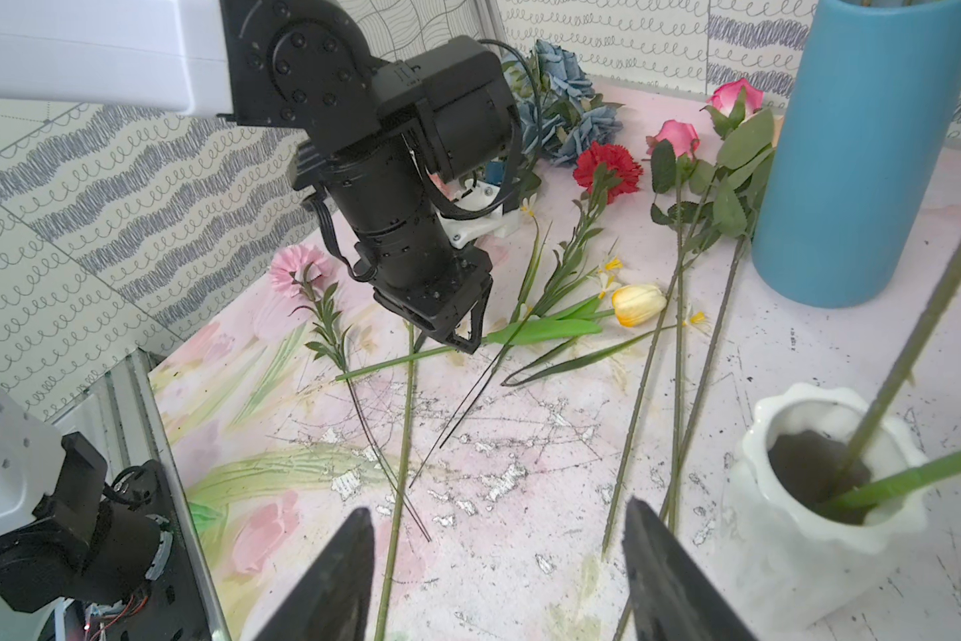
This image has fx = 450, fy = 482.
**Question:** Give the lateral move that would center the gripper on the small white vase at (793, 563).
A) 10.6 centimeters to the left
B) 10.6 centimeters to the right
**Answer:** B)

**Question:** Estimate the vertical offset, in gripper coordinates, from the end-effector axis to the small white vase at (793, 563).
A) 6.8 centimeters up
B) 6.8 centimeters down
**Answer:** B)

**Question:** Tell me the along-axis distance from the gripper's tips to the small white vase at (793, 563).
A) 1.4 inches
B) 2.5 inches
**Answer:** A)

